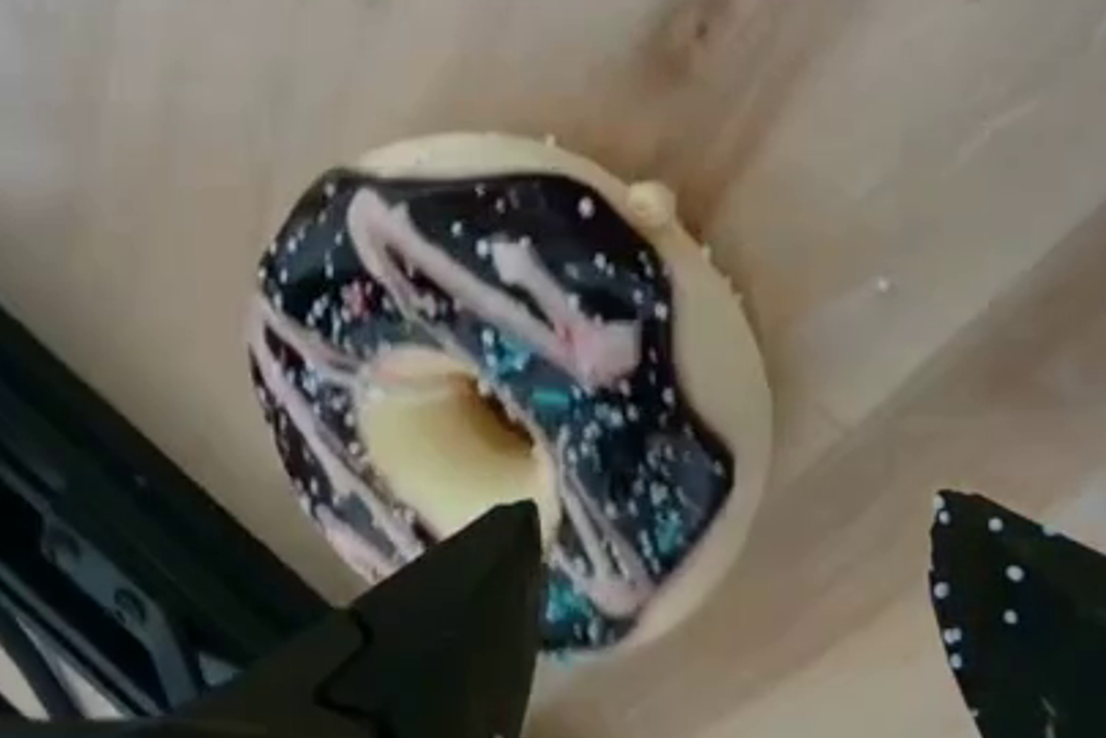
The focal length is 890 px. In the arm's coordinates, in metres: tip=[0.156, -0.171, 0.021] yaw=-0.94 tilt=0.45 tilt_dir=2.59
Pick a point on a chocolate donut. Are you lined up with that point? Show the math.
Chocolate donut: at (484, 296)
Spot straight below the gripper: (781, 424)
Gap right in the picture ≈ -0.036 m
Gap up in the picture ≈ 0.022 m
Picture right, in the arm's axes = (cos(yaw), sin(yaw)) = (cos(-0.94), sin(-0.94)) = (0.590, -0.808)
Picture up, in the arm's axes = (-sin(yaw), cos(yaw)) = (0.808, 0.590)
Move = gap right · picture right + gap up · picture up = -0.036 · (0.590, -0.808) + 0.022 · (0.808, 0.590) = (-0.003, 0.042) m
New position = tip + move = (0.156, -0.171) + (-0.003, 0.042) = (0.153, -0.129) m
Length of the move = √((-0.003)² + 0.042²) = 0.042 m
Lined up (within 0.02 m)? 0.042 ≥ 0.02, so no
